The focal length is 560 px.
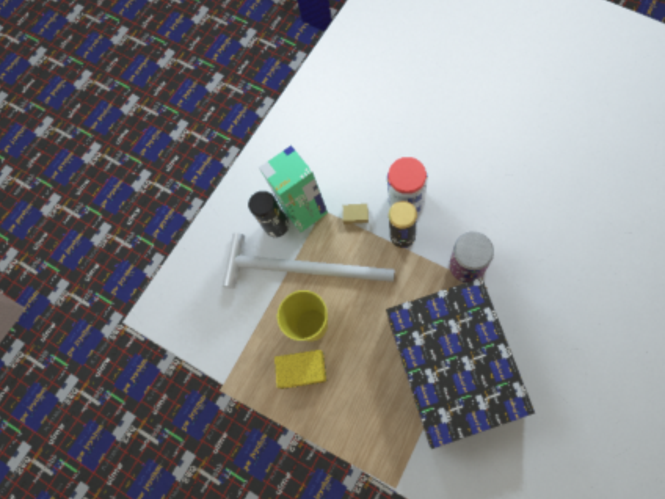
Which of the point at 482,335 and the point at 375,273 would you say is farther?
the point at 375,273

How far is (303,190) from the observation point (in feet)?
3.317

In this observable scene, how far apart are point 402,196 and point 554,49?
549 mm

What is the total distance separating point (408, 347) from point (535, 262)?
32.5 cm

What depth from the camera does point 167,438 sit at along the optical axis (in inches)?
77.16

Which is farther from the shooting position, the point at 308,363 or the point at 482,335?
the point at 308,363

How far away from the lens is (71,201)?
2.270 meters

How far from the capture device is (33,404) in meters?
2.053

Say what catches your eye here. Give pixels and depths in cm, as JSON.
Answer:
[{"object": "can", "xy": [268, 214], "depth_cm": 104.4}, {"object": "box", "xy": [295, 187], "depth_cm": 98.2}, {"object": "cup", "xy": [303, 316], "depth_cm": 110.9}]

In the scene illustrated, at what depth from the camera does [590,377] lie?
3.317ft

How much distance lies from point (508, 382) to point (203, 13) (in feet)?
7.098

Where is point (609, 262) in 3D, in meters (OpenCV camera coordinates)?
(0.551, 0.027, 1.066)

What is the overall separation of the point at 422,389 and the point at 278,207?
1.399 ft

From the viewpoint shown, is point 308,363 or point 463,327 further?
point 308,363

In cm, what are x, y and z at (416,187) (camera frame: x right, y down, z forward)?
(15.6, -11.5, 101.8)

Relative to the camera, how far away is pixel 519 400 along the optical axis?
0.933m

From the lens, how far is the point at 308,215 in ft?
3.661

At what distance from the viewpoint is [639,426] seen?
3.204ft
